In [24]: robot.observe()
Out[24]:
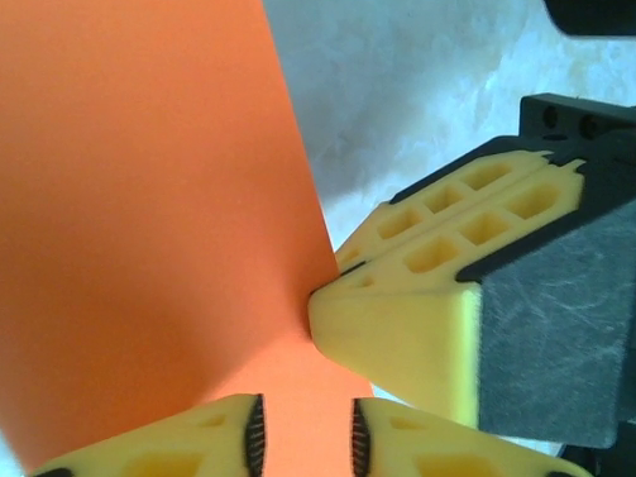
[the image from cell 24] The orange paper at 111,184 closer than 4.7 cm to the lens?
No

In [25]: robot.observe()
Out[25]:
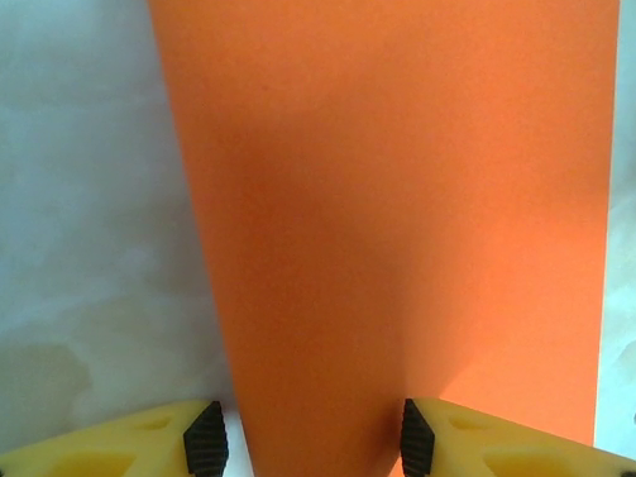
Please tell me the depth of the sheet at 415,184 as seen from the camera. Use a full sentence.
The sheet at 415,184 has a depth from the camera of 9.1 cm.

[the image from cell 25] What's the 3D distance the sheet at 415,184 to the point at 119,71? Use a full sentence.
Measured in 3D, the distance from the sheet at 415,184 to the point at 119,71 is 5.2 cm.

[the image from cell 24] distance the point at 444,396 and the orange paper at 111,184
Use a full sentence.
The straight-line distance between the point at 444,396 and the orange paper at 111,184 is 7.5 cm.

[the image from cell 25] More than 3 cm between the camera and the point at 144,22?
Yes

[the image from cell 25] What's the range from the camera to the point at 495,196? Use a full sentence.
The point at 495,196 is at a depth of 9.9 cm.

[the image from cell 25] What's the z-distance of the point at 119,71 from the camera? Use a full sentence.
Along the camera's viewing axis, the point at 119,71 is 7.1 cm out.

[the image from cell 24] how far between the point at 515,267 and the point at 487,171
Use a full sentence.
The 3D distance between the point at 515,267 and the point at 487,171 comes to 4.2 cm.

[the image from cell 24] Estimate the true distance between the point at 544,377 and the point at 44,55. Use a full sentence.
The actual distance between the point at 544,377 and the point at 44,55 is close to 10.8 cm.

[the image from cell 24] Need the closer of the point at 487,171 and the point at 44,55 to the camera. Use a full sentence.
Depth-wise, of the point at 487,171 and the point at 44,55, the nearer is the point at 44,55.

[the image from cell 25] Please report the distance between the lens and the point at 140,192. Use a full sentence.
The z-distance from the camera to the point at 140,192 is 7.6 cm.

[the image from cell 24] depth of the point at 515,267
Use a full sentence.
Measured from the camera, the point at 515,267 is 8.8 cm away.

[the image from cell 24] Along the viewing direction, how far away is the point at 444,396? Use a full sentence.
The camera sees the point at 444,396 at a depth of 9.7 cm.

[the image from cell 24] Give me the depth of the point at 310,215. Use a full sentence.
The point at 310,215 appears at a camera distance of 11.2 cm.

